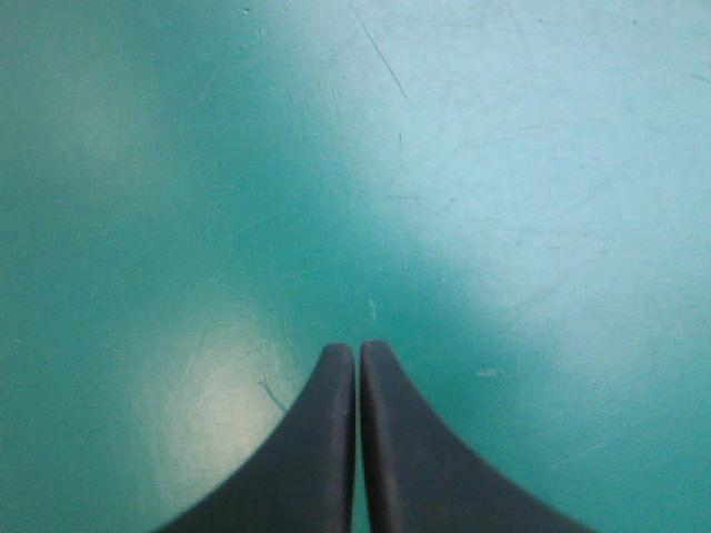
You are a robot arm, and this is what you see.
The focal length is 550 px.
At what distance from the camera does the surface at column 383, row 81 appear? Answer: Approximately 8.9 inches.
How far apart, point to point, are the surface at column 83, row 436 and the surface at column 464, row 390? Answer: Approximately 6.3 inches.
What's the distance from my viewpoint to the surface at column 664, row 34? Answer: Approximately 8.2 inches.
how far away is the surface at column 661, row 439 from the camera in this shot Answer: Approximately 7.9 inches.
